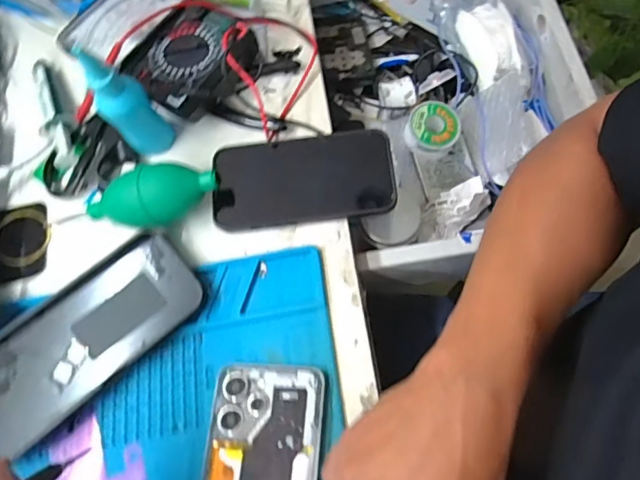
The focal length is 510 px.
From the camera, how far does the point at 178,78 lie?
43.4 cm

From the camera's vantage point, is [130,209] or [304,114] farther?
[304,114]

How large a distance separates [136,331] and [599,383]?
31.4 centimetres

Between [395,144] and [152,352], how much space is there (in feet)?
0.961

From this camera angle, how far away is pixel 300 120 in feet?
1.490

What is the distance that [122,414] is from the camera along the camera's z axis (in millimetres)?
397

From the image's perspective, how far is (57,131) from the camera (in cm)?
45.4

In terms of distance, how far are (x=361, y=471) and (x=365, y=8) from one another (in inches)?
20.10

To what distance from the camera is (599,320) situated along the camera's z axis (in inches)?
12.10

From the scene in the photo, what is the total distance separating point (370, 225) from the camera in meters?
0.455

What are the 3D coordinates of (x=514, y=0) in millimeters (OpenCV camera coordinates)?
(230, -283, 554)

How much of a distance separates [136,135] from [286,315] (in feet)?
0.641

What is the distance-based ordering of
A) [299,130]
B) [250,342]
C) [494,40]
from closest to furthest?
[250,342]
[299,130]
[494,40]

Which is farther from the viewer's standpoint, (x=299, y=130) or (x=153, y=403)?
(x=299, y=130)

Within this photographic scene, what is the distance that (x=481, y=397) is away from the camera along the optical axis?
29.2 centimetres

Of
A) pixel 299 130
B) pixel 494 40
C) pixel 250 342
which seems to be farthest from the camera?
pixel 494 40

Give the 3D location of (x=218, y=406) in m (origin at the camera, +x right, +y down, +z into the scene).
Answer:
(-0.066, 0.112, 0.378)

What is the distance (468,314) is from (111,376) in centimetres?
25.5

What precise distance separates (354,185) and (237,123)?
4.78 inches

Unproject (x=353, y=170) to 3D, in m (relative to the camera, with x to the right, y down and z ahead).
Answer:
(0.029, -0.059, 0.423)

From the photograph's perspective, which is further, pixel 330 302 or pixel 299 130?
pixel 299 130

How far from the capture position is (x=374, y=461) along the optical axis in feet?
0.971

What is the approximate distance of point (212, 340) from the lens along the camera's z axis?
402 millimetres
